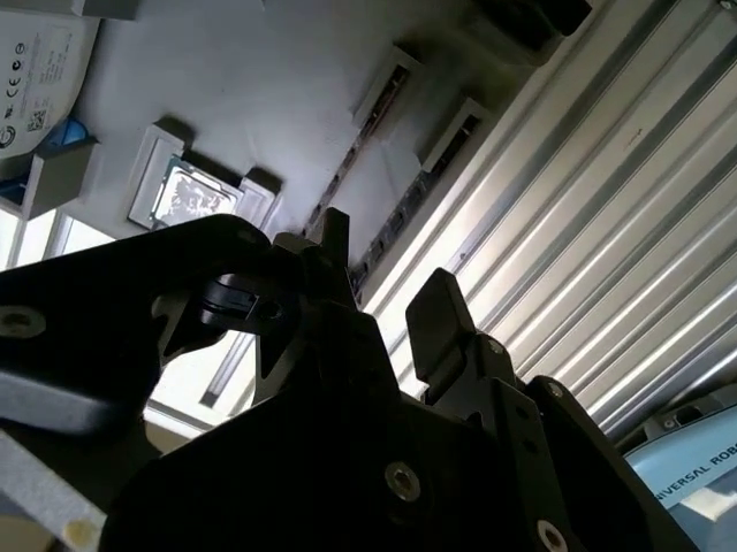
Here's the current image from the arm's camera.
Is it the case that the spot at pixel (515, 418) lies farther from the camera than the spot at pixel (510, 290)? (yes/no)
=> No
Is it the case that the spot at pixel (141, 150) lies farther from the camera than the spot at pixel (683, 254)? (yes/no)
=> No
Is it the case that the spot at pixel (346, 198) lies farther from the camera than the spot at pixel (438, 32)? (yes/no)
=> Yes
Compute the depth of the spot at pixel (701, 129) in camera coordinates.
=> ~21.7 centimetres
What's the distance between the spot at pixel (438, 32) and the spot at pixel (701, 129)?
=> ~13.7 centimetres
